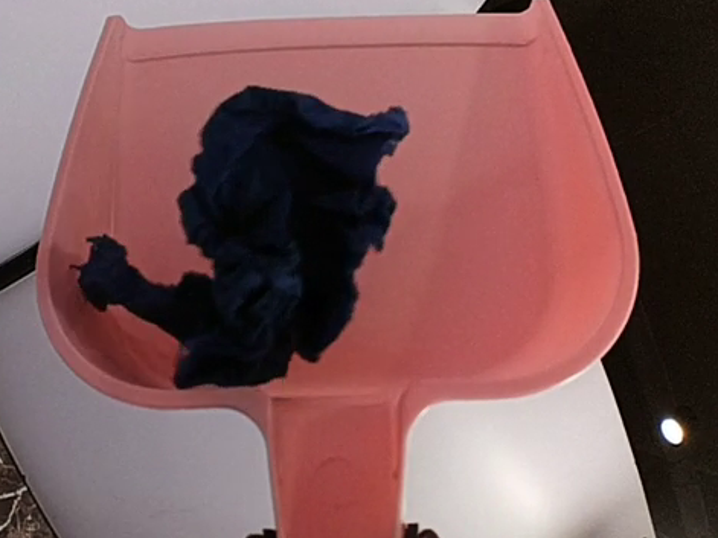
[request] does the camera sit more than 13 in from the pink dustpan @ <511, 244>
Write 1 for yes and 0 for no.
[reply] 0
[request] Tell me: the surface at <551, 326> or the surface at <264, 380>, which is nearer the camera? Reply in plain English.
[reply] The closer one is the surface at <264, 380>.
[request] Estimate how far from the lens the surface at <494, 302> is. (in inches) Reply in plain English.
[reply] Depth: 5.4 in.
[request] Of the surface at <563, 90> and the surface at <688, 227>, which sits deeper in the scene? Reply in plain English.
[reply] My answer is the surface at <688, 227>.
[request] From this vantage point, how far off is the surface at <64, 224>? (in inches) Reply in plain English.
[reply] The camera is 4.5 in from the surface at <64, 224>.
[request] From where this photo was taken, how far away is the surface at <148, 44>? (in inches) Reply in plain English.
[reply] Estimated at 5.9 in.
